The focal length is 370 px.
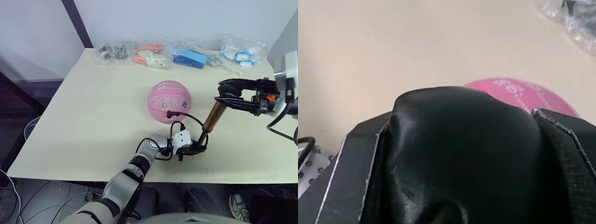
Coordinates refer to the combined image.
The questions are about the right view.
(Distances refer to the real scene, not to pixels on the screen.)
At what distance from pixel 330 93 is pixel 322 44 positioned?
0.132m

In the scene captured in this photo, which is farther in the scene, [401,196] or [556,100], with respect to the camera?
[556,100]

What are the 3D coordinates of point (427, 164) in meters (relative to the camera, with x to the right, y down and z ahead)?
(-0.004, 0.010, 0.069)

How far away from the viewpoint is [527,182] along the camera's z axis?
2.82 inches

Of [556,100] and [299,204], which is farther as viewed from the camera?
[556,100]

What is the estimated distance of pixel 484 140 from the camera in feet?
0.242

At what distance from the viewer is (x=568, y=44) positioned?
0.729 metres

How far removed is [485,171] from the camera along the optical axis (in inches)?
2.74

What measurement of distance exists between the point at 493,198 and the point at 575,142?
0.066ft

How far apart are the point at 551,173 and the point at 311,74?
53.1 cm

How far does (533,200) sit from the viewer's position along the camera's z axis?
0.071 metres

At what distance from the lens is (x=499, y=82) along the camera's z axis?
331 millimetres

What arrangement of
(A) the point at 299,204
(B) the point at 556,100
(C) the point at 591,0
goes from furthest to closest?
(C) the point at 591,0 → (B) the point at 556,100 → (A) the point at 299,204

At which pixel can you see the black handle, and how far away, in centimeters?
(468, 177), 6.8 centimeters

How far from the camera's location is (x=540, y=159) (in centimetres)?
7.7

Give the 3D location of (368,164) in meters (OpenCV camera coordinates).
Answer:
(-0.015, 0.010, 0.068)

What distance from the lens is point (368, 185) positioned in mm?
64

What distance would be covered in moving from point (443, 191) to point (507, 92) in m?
0.252
